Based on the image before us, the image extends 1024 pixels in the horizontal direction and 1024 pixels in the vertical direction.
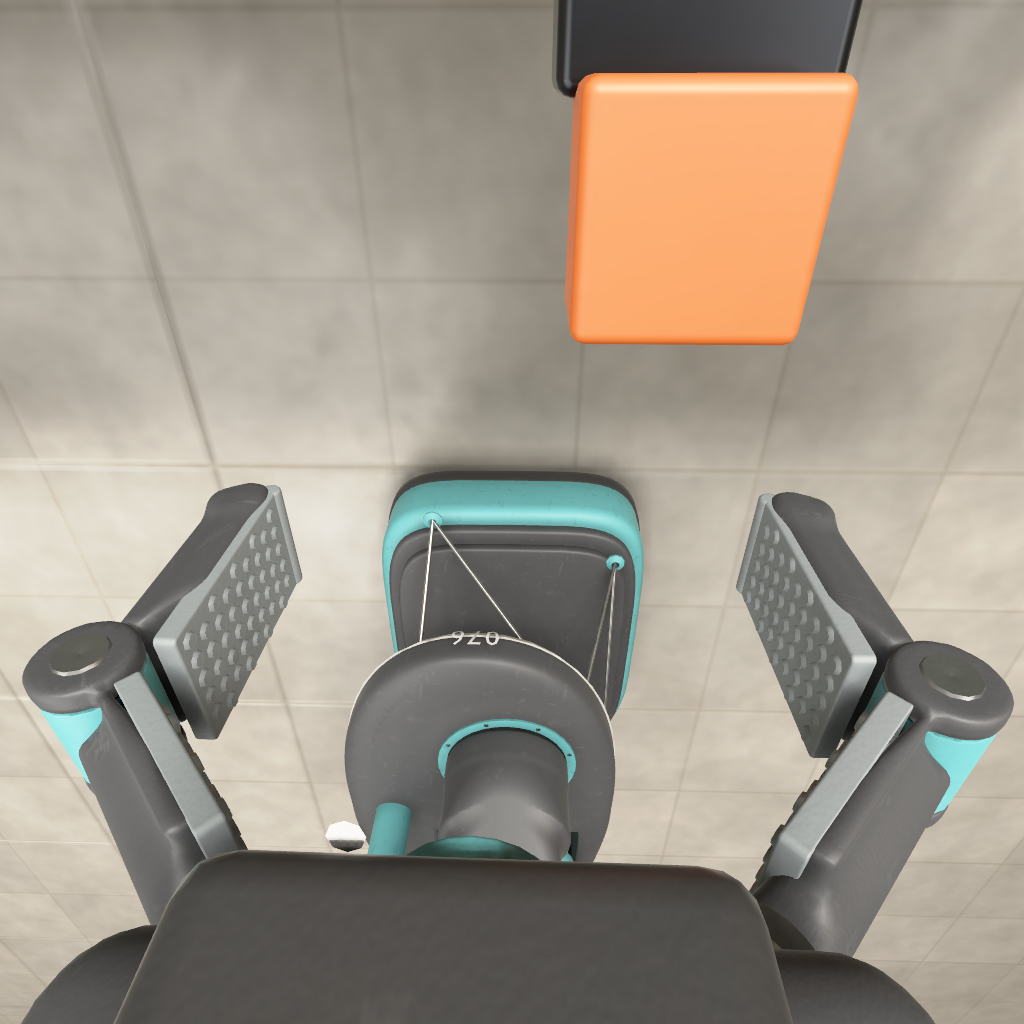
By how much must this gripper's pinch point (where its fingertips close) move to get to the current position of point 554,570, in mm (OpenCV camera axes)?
(62, 81, 810)

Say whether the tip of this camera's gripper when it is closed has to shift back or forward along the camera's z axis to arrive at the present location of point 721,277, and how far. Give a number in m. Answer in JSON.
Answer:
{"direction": "back", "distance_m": 0.057}

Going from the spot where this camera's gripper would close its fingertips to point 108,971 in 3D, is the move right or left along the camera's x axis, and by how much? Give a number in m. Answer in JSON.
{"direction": "left", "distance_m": 0.032}

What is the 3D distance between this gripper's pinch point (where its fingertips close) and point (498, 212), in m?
0.809

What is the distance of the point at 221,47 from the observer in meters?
0.749

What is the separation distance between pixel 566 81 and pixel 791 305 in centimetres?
3.9

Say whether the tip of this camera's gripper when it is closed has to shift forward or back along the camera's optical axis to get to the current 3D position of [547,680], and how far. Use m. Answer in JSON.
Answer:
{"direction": "forward", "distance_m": 0.608}

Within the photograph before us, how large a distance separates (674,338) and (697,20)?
0.035 metres

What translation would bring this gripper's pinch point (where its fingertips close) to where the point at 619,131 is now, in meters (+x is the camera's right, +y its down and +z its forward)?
(0.011, -0.047, -0.066)

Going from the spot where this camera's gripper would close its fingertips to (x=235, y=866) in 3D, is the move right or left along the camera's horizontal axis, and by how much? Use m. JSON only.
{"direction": "left", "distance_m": 0.016}

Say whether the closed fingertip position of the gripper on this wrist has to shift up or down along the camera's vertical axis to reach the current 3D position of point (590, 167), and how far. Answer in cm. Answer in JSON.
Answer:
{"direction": "up", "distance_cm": 4.4}

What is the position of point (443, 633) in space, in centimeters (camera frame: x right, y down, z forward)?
(-11.0, 19.4, 102.5)

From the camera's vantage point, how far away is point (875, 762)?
0.078m

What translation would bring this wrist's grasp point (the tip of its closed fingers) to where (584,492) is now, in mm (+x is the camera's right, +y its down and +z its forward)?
(110, -35, 845)

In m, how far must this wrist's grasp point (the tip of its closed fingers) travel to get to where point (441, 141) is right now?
0.813

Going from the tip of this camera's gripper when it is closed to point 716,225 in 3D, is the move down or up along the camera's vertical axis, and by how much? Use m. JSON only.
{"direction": "up", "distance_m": 0.039}

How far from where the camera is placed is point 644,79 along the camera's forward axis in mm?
69

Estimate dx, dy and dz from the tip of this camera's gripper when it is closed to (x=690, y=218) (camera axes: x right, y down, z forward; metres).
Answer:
(0.020, -0.039, -0.061)

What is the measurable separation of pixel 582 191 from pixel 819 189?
0.027m

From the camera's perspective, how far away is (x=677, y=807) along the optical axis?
1594 millimetres
